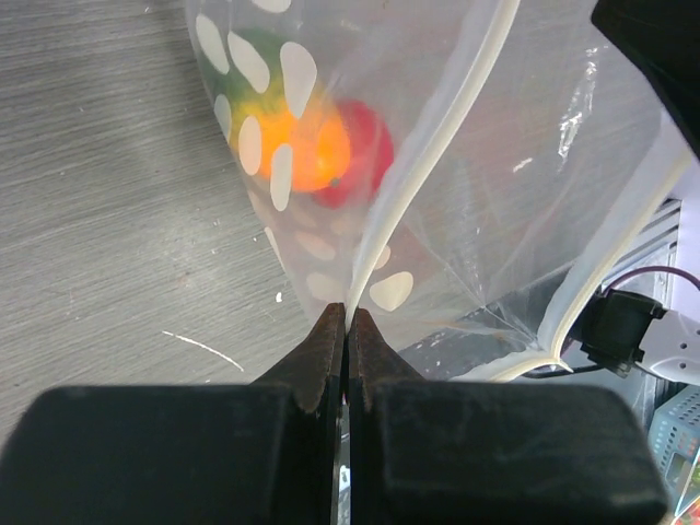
Question: Relative to the camera, is the spot at (79, 137) farther off than the spot at (404, 305)? Reply YES or NO.
Answer: NO.

Question: The spot at (409, 240) and the spot at (268, 324): which one is nearer to the camera?
Answer: spot at (268, 324)

Question: Is the spot at (476, 221) out past 40 inches from the camera? Reply YES or NO.
Answer: NO.

Question: Has the spot at (605, 42) got more than 30 inches of space between it and the camera? Reply YES or NO.
Answer: NO.

Question: Give an estimate of the distance between the spot at (409, 240) and the spot at (72, 153). Report lengths in inches. Number only.
Answer: 11.5

Question: How far away does the spot at (72, 153) sit from the point where this was shot, in inches? Number only.
Answer: 10.8

Question: Distance of the spot at (476, 221) relative to the spot at (79, 137), in inches? Number only.
Answer: 14.9

